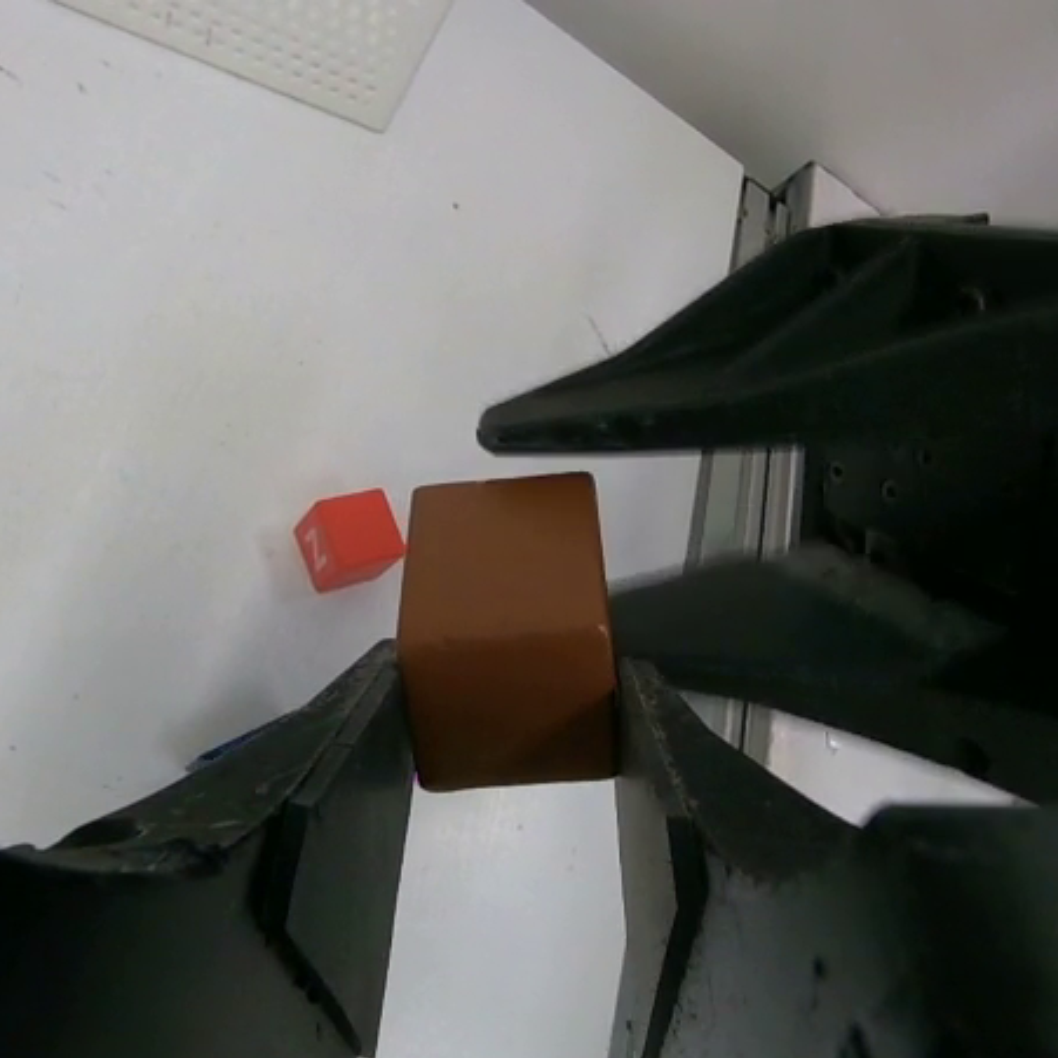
Distance of the brown block @ column 507, row 650 relative to the red cube @ column 350, row 540?

It comes to 24 cm.

Can u tell how long the brown block is

Best guess, 5 cm.

How far away from the viewer does the red cube sit?

It's roughly 35 cm from the lens.

how wide would u say the red cube is

Something like 4 cm.

Does the brown block fit in 5 cm of space side to side?

yep

